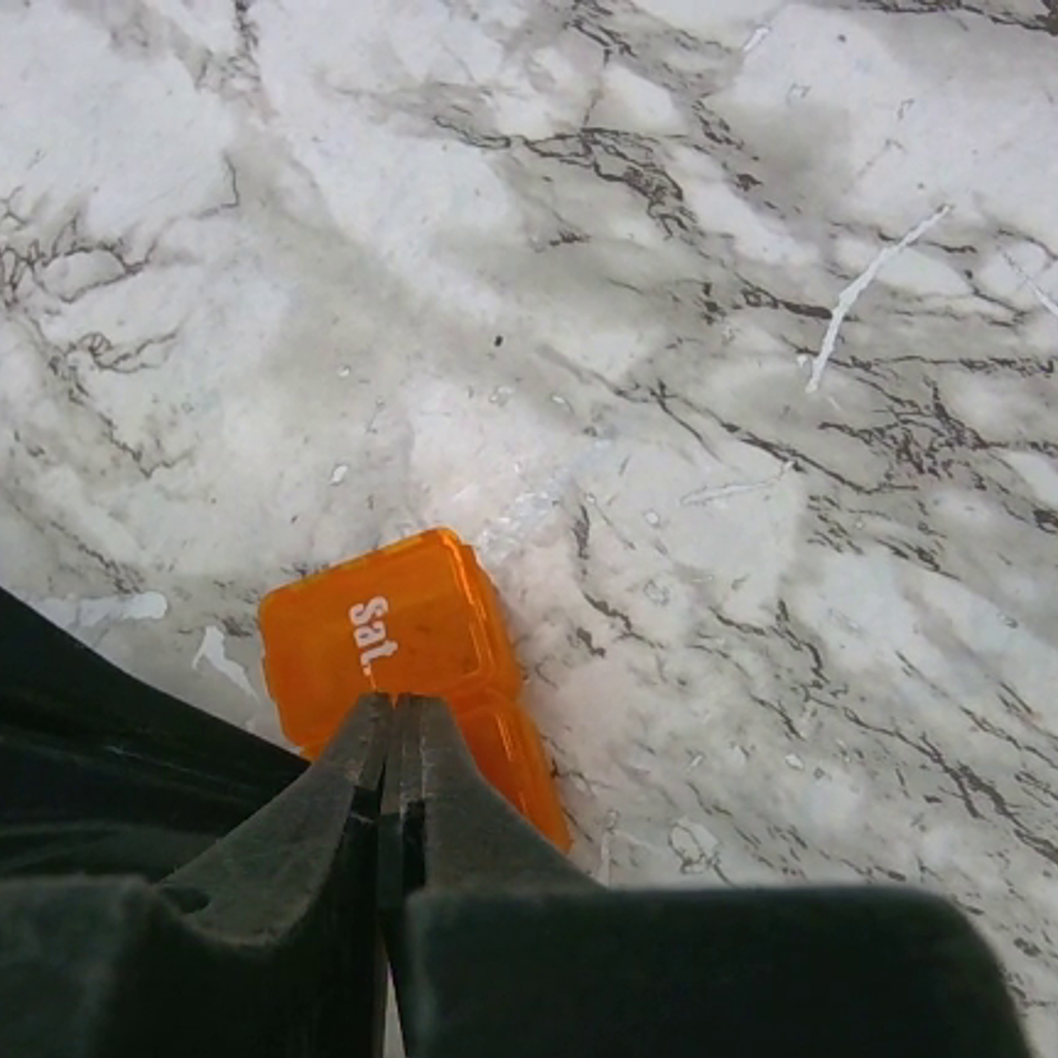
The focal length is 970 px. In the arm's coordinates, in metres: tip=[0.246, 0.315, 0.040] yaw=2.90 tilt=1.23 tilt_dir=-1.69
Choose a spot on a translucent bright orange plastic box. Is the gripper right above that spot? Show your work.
Translucent bright orange plastic box: pixel (401, 619)
Spot straight below the gripper: (451, 742)
Gap right in the picture ≈ -0.001 m
Gap up in the picture ≈ 0.015 m
Picture right, in the arm's axes = (cos(yaw), sin(yaw)) = (cos(2.90), sin(2.90)) = (-0.971, 0.239)
Picture up, in the arm's axes = (-sin(yaw), cos(yaw)) = (-0.239, -0.971)
Move = gap right · picture right + gap up · picture up = -0.001 · (-0.971, 0.239) + 0.015 · (-0.239, -0.971) = (-0.003, -0.015) m
Goal = tip + move = (0.246, 0.315) + (-0.003, -0.015) = (0.243, 0.300) m
Distance to move = √((-0.003)² + (-0.015)²) = 0.015 m
Lined up (within 0.02 m)? 0.015 < 0.02, so yes
